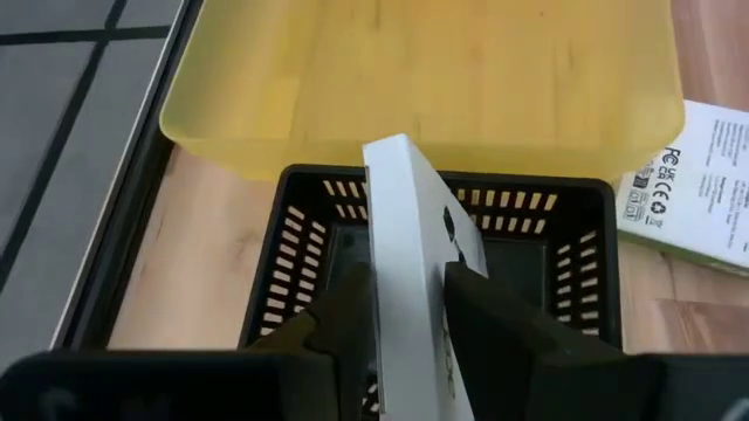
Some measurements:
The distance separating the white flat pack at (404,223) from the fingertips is 1.9 centimeters.
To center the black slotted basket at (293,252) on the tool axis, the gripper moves 5.6 centimeters to the left and 3.4 centimeters down.
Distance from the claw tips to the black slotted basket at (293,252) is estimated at 11.0 centimeters.
